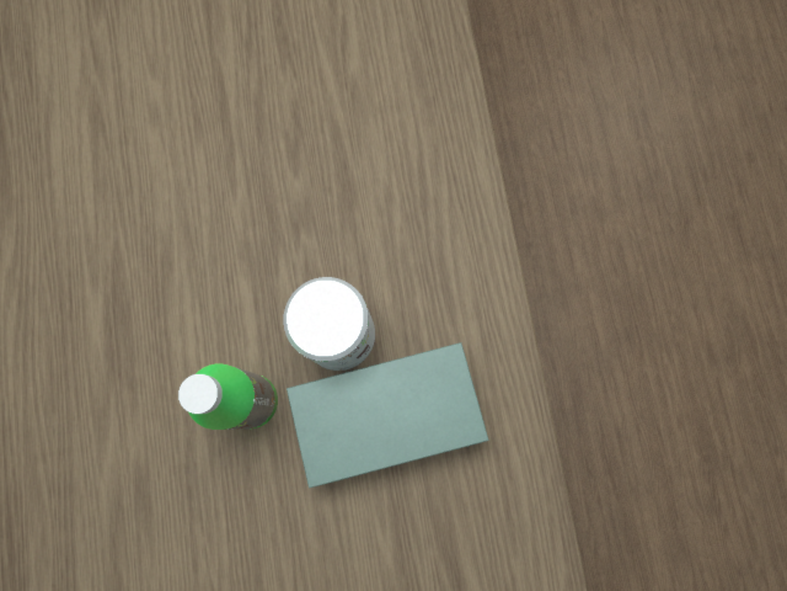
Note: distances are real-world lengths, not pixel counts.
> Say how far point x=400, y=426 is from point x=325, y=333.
4.7 inches.
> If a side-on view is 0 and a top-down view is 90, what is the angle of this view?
79 deg.
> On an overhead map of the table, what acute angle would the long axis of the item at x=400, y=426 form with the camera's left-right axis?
15 deg.
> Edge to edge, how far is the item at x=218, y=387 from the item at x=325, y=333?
1.8 inches.
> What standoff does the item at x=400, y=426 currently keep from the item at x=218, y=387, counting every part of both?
0.7 inches.
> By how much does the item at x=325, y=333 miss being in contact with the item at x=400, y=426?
0.3 inches.
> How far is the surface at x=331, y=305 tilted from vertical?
90 deg.
